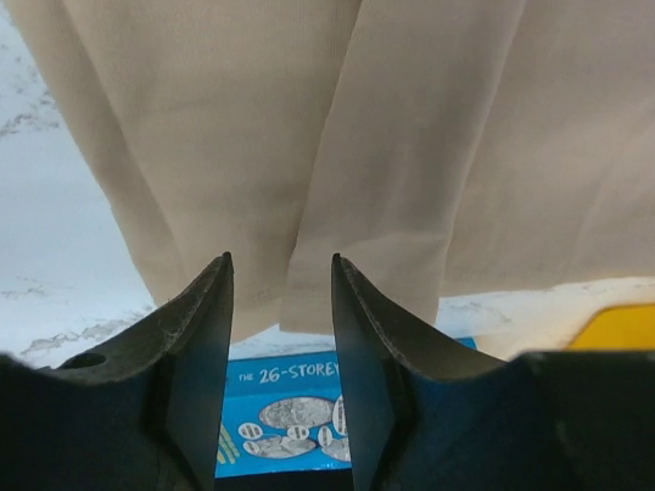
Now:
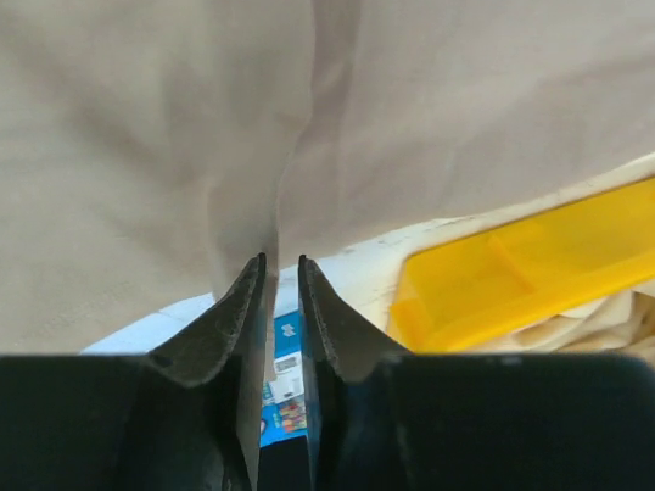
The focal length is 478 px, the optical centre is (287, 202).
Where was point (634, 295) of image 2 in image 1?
out of view
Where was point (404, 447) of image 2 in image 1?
on the gripper
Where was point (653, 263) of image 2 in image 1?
out of view
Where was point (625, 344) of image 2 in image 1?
out of view
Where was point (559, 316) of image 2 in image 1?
out of view
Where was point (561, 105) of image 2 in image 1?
out of view
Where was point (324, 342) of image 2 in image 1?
on the gripper
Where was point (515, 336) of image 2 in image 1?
out of view
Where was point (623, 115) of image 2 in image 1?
out of view
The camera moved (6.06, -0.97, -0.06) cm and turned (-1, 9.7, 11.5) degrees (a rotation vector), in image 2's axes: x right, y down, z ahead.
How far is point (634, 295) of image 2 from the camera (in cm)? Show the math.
Same point in image 1: out of view, so can't triangulate
Depth: about 29.5 cm
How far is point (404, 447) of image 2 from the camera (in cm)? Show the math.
Same point in image 1: it moves with the camera, so can't triangulate
Depth: about 3.2 cm
